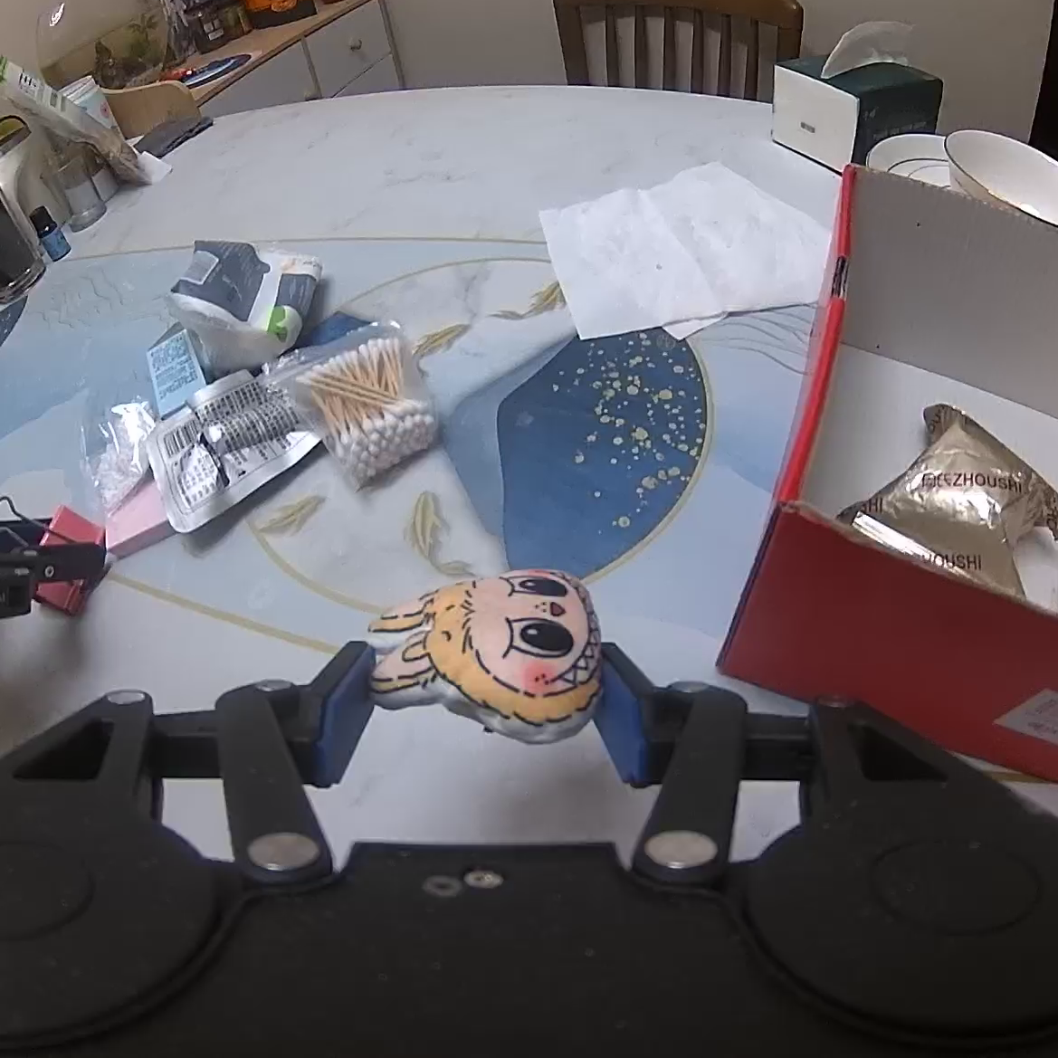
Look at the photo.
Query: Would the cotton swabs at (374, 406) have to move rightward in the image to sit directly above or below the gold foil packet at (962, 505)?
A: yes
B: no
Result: A
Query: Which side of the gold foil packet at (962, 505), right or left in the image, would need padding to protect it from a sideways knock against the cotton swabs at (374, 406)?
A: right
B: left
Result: B
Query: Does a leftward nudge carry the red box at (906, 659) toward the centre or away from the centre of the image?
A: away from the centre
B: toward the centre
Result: B
